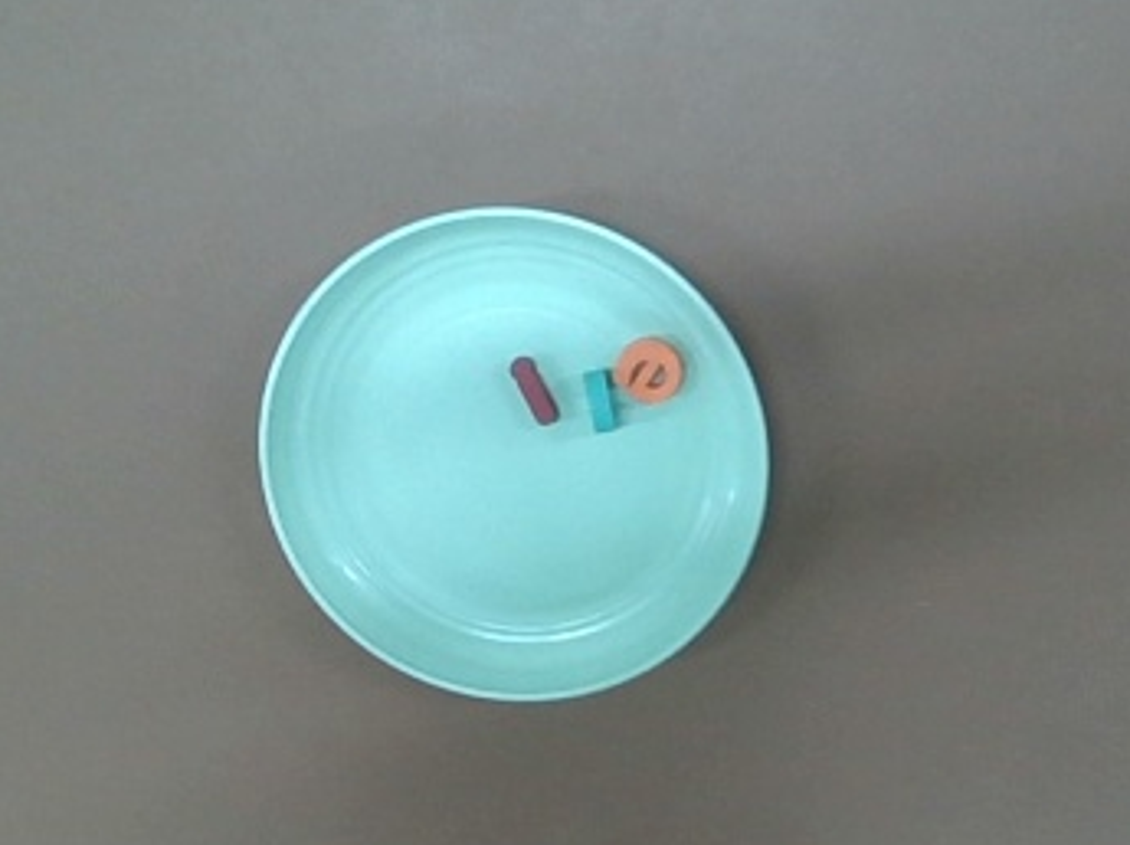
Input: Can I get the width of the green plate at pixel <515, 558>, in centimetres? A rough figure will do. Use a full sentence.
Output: The span of the green plate at pixel <515, 558> from edge to edge is 20 centimetres.
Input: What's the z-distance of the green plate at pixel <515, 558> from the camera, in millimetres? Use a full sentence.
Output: Seen from the camera, the green plate at pixel <515, 558> lies at a depth of 522 millimetres.
